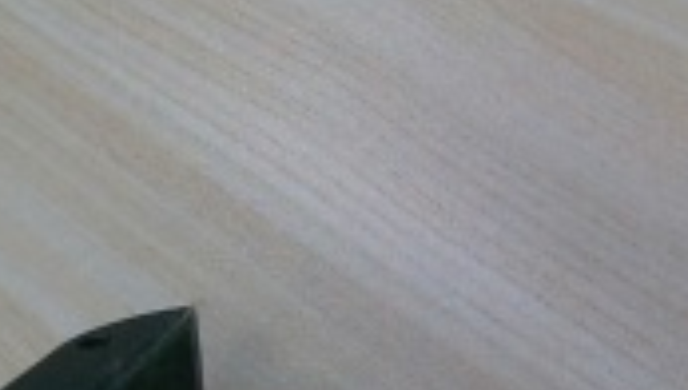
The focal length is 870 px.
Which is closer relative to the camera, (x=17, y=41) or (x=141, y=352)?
(x=141, y=352)

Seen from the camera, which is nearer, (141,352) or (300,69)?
(141,352)

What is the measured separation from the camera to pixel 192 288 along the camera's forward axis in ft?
0.39

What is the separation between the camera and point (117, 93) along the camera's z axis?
0.453 ft

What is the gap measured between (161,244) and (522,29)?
0.06m

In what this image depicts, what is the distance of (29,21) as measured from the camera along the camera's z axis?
0.15m

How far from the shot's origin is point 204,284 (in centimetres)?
11.8

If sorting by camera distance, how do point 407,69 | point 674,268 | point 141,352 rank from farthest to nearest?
point 407,69
point 674,268
point 141,352

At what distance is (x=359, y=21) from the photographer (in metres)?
0.14

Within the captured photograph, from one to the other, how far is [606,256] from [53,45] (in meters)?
0.09

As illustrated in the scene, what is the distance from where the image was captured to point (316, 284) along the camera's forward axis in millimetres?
115

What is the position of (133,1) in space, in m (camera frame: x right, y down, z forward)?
(-0.032, -0.030, 0.148)

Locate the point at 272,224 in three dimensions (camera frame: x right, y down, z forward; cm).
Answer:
(-0.9, 0.4, 12.1)

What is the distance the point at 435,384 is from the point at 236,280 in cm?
3.0

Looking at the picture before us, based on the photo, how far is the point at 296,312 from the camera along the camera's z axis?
0.11m

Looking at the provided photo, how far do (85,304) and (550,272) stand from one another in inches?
2.37

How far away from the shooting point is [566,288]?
0.11 meters

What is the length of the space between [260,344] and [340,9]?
0.06m

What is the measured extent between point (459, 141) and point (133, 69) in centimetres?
5.1

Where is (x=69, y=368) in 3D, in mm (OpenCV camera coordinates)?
(-21, 14, 73)

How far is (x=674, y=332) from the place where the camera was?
0.335 feet

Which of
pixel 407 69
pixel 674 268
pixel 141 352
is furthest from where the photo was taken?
pixel 407 69
